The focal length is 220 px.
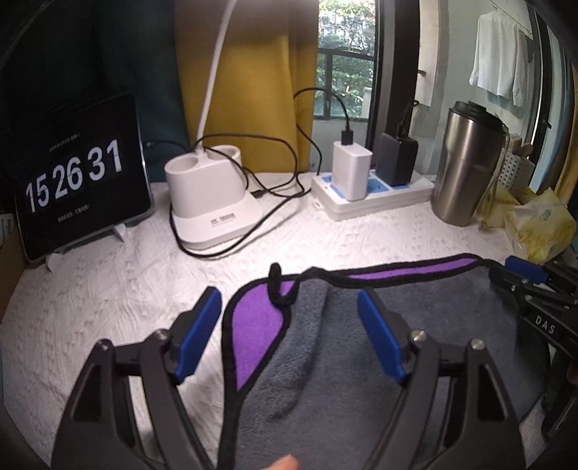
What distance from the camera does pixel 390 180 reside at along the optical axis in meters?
0.271

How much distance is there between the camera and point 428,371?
0.051 meters

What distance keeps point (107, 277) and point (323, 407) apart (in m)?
0.238

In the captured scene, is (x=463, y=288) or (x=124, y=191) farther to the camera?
(x=124, y=191)

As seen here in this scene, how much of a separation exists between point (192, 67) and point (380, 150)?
267 mm

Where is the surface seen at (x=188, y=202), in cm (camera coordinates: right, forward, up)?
(-11.1, 23.1, 3.5)

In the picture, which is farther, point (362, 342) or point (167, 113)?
point (167, 113)

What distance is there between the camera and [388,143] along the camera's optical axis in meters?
0.252

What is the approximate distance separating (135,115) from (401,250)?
368mm

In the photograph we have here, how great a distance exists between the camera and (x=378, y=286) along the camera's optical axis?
175 millimetres

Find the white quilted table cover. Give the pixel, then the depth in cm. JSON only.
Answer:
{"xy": [108, 289], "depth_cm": 16.7}

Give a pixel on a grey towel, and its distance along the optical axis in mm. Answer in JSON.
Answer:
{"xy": [343, 362], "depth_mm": 127}

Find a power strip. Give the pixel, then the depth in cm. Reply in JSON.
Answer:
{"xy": [372, 192], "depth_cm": 26.2}

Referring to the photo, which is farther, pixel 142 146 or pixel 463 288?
pixel 142 146

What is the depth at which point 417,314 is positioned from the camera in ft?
0.492

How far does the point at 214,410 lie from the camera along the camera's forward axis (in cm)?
10.5

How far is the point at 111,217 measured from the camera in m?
0.219

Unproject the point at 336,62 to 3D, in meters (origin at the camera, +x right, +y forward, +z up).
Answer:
(0.440, 1.492, 1.523)

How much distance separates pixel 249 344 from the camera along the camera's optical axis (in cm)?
14.3

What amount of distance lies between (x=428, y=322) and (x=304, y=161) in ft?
0.816

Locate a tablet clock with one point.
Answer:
(80, 174)
